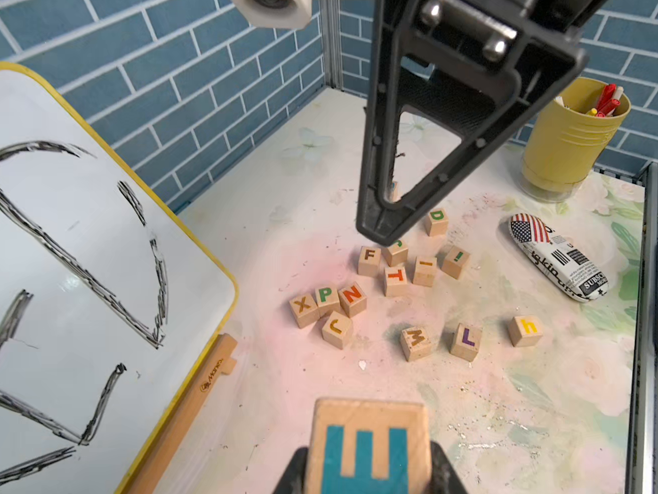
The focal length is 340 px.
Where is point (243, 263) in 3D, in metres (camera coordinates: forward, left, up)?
(0.523, 0.126, -0.024)

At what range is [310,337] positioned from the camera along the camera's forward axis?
445 mm

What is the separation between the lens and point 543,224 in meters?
0.49

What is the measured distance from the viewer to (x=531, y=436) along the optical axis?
34.9 cm

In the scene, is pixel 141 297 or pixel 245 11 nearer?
pixel 245 11

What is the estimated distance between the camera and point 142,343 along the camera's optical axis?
341 mm

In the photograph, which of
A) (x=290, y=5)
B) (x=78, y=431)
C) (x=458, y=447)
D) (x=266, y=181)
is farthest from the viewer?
(x=266, y=181)

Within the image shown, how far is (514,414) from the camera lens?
0.36 metres

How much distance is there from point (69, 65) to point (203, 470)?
17.82 inches

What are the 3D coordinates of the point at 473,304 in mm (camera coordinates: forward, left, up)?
(452, -205, -77)

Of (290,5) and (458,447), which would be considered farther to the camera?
(458,447)

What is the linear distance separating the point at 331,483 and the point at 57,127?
1.124 feet

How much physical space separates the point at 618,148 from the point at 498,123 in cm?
75.2

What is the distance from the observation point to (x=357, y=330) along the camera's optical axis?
44.4cm

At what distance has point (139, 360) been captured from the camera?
13.33 inches

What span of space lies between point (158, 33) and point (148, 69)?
48 mm

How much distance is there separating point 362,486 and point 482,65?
0.352 ft

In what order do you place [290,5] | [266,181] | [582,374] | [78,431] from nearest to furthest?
[290,5], [78,431], [582,374], [266,181]

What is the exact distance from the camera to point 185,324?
1.224 feet

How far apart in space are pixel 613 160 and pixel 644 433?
52.4 centimetres

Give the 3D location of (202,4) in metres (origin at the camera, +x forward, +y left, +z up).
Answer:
(0.539, 0.185, 0.339)

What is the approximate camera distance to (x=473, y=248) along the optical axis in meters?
0.51
